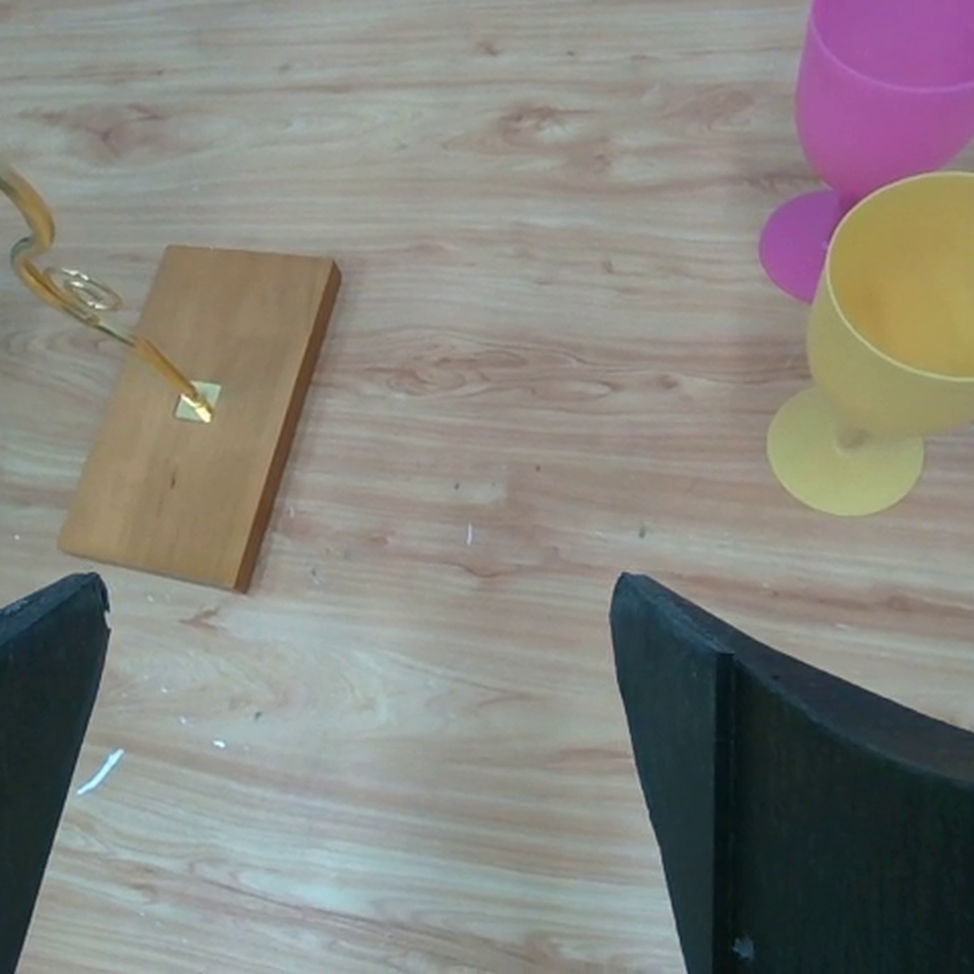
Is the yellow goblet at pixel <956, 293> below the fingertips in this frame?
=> No.
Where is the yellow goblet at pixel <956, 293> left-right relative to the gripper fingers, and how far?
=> In the left-right direction, the yellow goblet at pixel <956, 293> is displaced from the claw by 233 millimeters right.
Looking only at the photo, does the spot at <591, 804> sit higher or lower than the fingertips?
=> In the photo, the spot at <591, 804> appears lower than the fingertips.
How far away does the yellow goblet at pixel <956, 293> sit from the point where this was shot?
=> In this image, the depth of the yellow goblet at pixel <956, 293> is roughly 348 millimeters.
